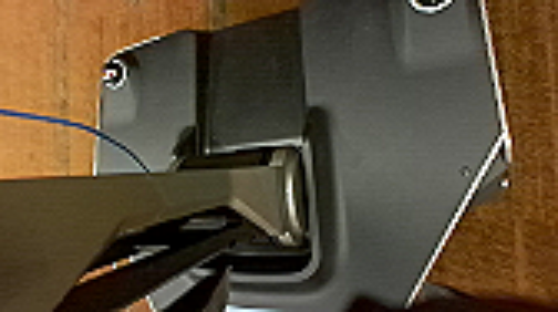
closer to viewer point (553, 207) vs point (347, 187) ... Point (347, 187)
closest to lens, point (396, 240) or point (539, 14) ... Point (396, 240)
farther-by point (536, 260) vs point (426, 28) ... 18.7 centimetres
